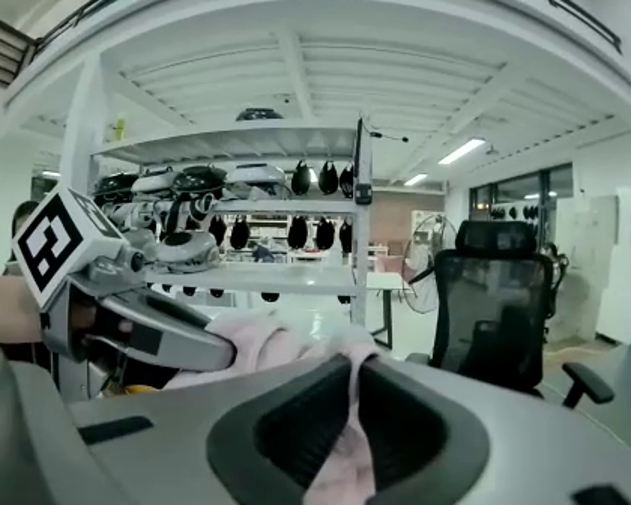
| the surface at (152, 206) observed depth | 1.160 metres |
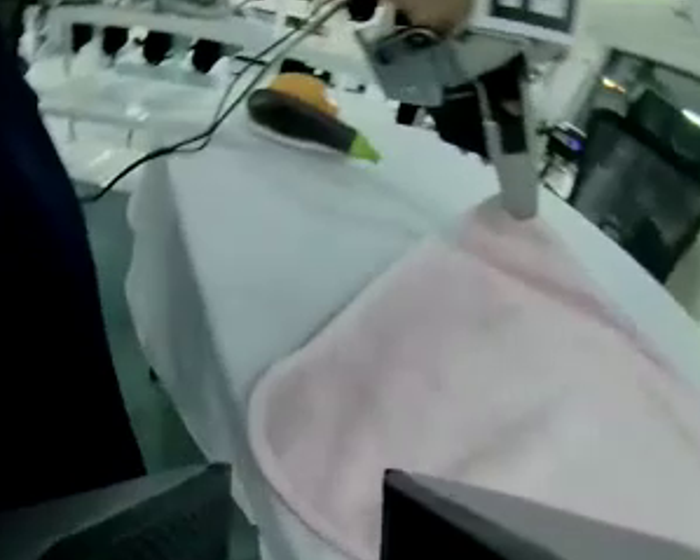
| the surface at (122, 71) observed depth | 1.492 metres |
